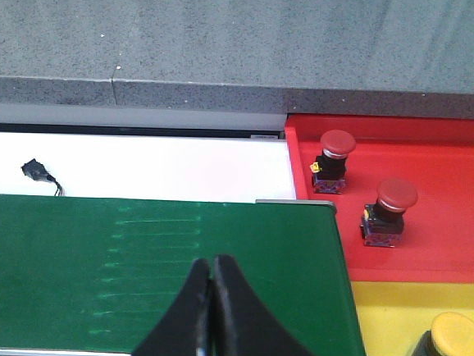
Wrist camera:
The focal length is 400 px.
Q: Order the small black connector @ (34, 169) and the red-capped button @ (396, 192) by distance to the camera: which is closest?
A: red-capped button
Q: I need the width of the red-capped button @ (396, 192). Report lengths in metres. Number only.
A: 0.036
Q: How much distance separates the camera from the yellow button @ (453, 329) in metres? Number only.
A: 0.300
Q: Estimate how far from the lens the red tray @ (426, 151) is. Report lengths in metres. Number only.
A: 0.542
